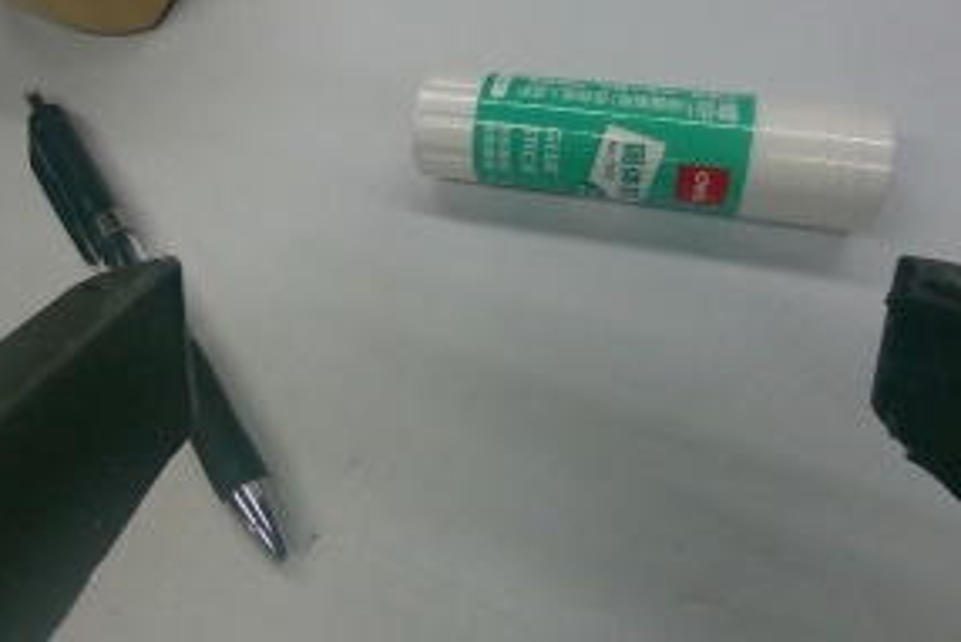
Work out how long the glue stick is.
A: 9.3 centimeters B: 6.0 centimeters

A

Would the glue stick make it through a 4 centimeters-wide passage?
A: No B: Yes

B

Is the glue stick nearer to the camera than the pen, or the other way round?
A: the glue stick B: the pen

A

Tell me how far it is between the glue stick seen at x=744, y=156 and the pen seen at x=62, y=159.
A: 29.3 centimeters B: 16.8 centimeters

B

